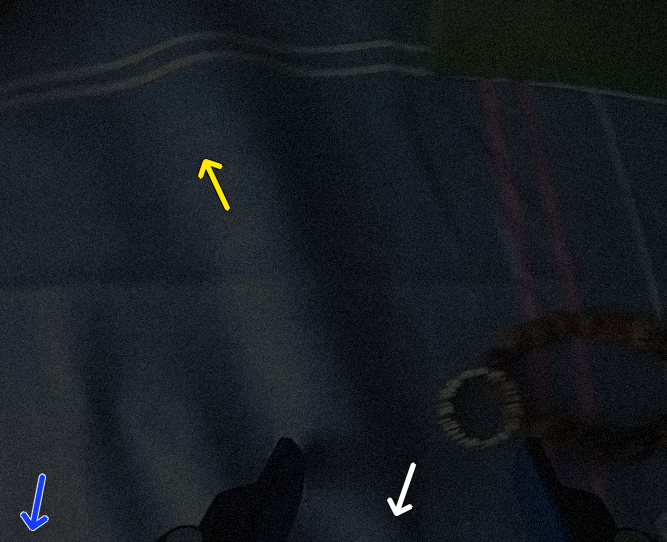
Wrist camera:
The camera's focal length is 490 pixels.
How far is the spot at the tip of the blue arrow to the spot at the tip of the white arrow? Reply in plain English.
A string stretched from the spot at the tip of the blue arrow to the spot at the tip of the white arrow would measure 122mm.
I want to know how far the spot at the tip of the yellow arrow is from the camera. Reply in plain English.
Relative to the camera, the spot at the tip of the yellow arrow sits at a depth of 161mm.
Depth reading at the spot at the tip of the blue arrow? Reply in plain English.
The distance between the lens and the spot at the tip of the blue arrow is 124mm.
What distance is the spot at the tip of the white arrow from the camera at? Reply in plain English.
In camera coordinates, the spot at the tip of the white arrow has a depth of 117mm.
